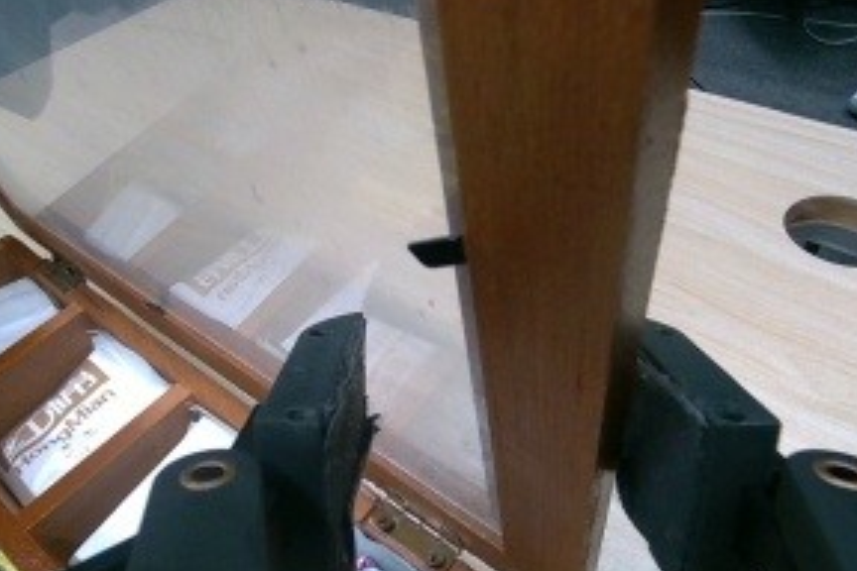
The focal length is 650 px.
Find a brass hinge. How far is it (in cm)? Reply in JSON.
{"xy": [427, 542], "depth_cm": 16.0}
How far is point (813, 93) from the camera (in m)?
1.432
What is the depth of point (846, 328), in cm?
25.4
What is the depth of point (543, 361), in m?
0.074
